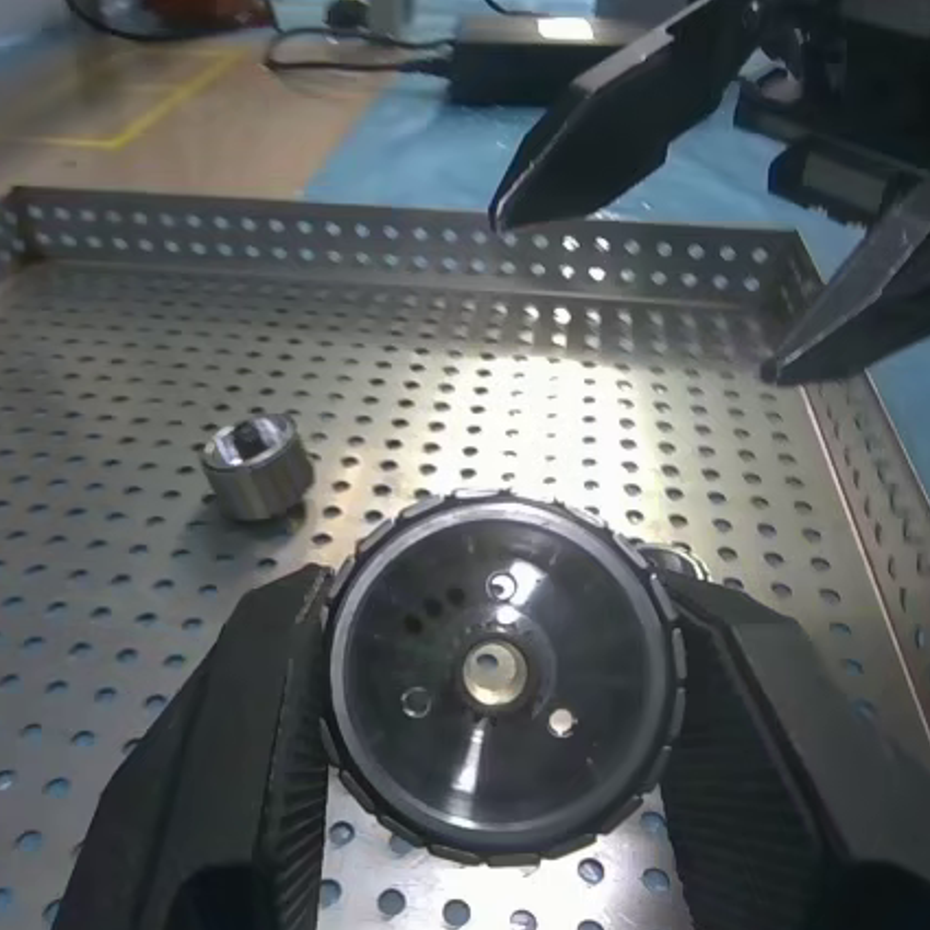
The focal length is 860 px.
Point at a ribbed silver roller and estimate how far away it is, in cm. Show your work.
Position in the image: (257, 465)
Edge pixels: (240, 423), (276, 514)
Size in the image = sqrt((276 - 240)^2 + (514 - 423)^2) = 98 px
True size ≈ 3.2 cm
Distance = focal length * true size / size in the image = 860 * 3.2 / 98 = 28.1 cm
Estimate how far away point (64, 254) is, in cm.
44.5
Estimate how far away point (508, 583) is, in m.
0.09
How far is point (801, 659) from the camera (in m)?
0.08
